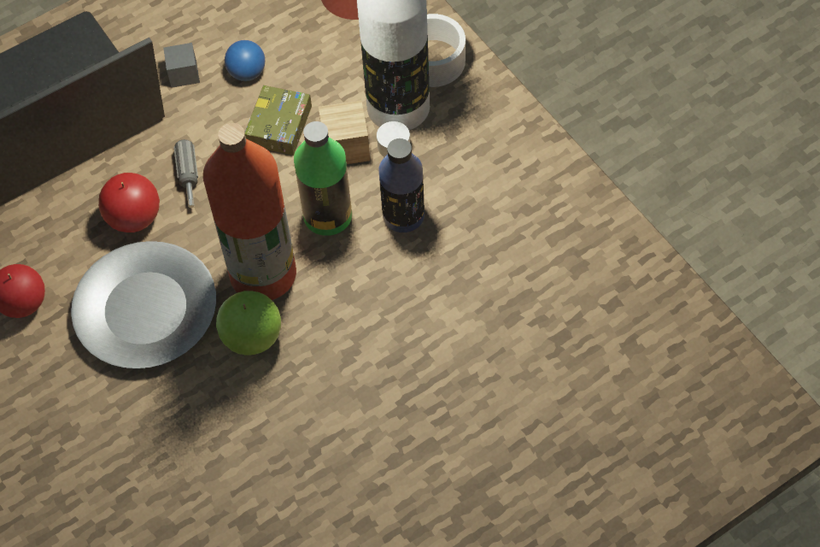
Prompt: How wide does the hand have to open to take the ball, in meters?
Response: 0.06 m

Prompt: Looking at this photo, what's the depth of the box at (278, 119), in meters?
Response: 2.04 m

Prompt: Could you work out the distance between the ball at (244, 60) and the box at (278, 119), in meters?
Response: 0.10 m

